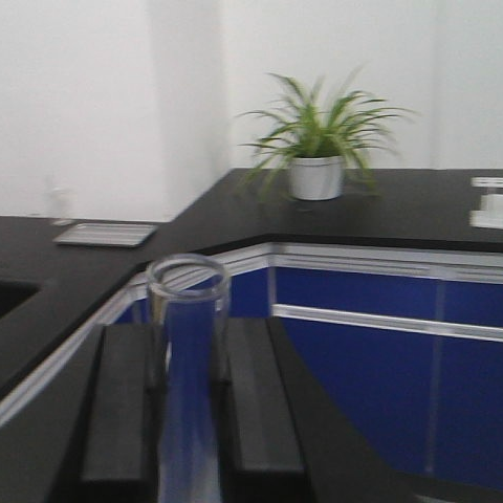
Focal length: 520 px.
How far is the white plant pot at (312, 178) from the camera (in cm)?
143.5
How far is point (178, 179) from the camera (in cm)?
144.6
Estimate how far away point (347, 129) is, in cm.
144.6
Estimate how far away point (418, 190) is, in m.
1.499
